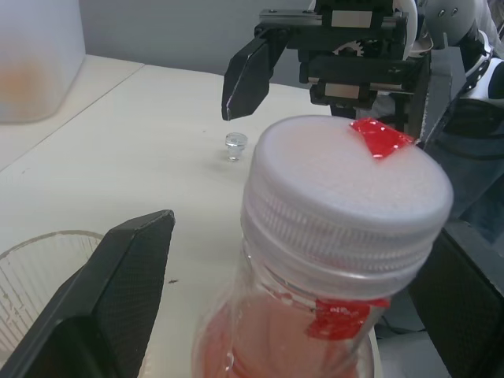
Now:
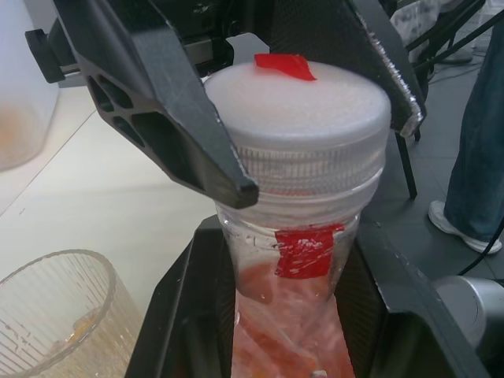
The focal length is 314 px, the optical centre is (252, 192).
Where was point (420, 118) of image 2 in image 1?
moved
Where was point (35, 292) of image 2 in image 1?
[39, 265]
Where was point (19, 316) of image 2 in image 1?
[17, 286]
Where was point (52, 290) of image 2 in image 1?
[55, 267]
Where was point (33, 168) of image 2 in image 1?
[45, 127]
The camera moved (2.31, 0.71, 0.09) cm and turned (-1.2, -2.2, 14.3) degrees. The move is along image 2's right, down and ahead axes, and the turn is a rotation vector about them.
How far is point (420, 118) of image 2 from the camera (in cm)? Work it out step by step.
Match in image 1: it moved, so can't triangulate
Depth by eye ≈ 5.8 cm
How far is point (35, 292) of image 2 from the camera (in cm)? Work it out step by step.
Match in image 1: (39, 265)
Lens distortion: small
Without the rotation = (39, 265) rotated by (1.2, 2.2, -14.3) degrees = (80, 304)
Shift in x = 80 - 35 = 45 px
Pixels from centre = 80 - 252 = -172 px
Depth = (focal length * move right - pixels from centre * move ahead) / shift = (314 * 2.31 - (-172) * 0.09) / 45 = (725.34 - (-15.48)) / 45 = 740.82 / 45 = 16.5 cm
